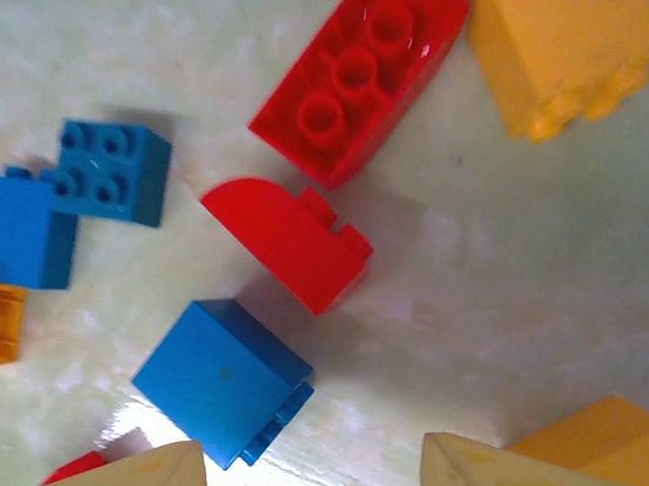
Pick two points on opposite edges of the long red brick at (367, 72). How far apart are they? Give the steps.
Real span ≈ 3.4 cm
Edge pixels: (317, 34), (409, 104)
Span in the image = sqrt((409 - 317)^2 + (104 - 34)^2) = 116 px
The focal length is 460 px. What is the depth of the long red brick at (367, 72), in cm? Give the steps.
Distance = focal length * real span / span in the image = 460 * 3.4 / 116 = 13.5 cm
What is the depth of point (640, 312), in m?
0.134
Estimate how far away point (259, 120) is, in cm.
13.6
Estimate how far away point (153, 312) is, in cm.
16.6
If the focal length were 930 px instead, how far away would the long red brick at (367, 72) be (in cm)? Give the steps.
Distance = focal length * real span / span in the image = 930 * 3.4 / 116 = 27.3 cm
